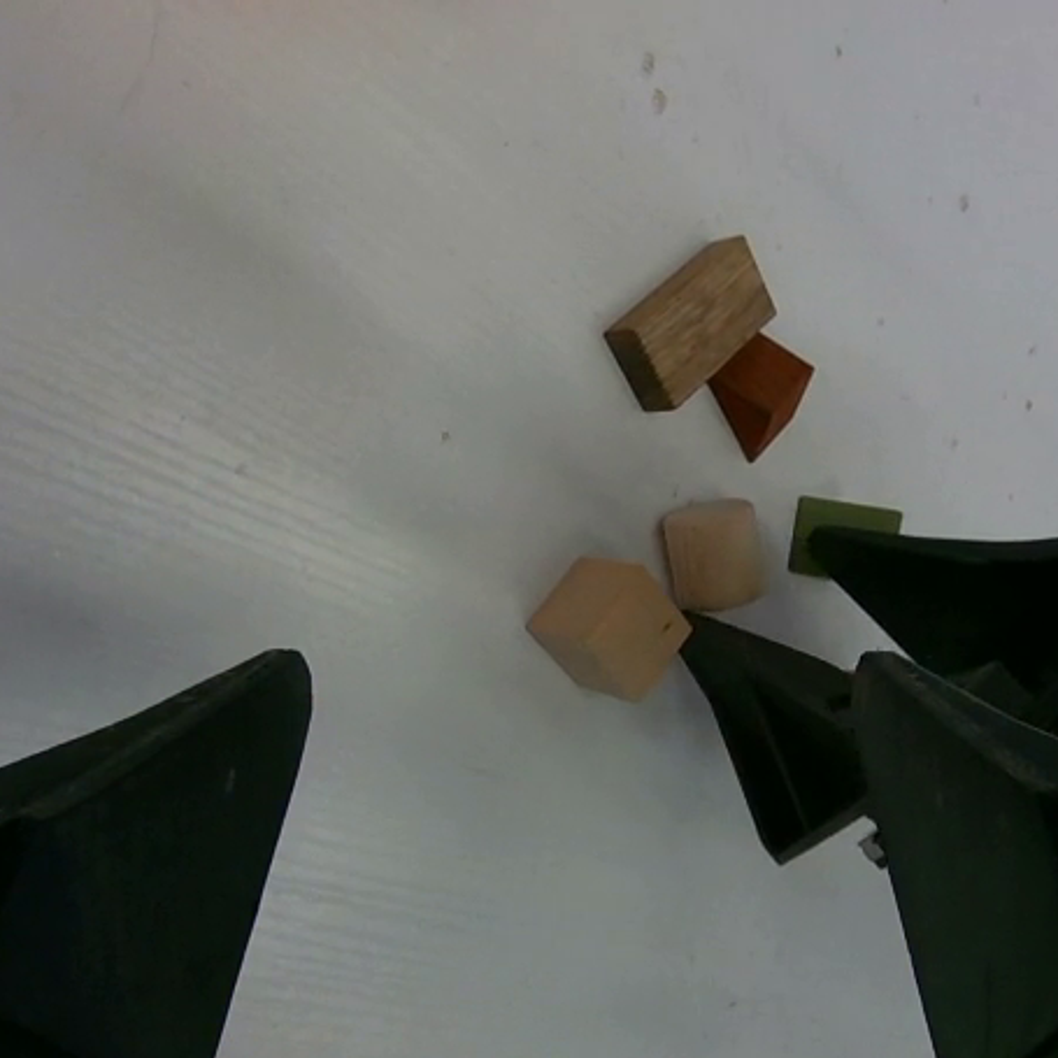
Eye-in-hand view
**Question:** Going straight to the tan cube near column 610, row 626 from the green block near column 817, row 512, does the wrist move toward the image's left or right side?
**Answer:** left

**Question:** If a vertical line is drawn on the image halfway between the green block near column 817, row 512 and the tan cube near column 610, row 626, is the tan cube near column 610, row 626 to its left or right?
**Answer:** left

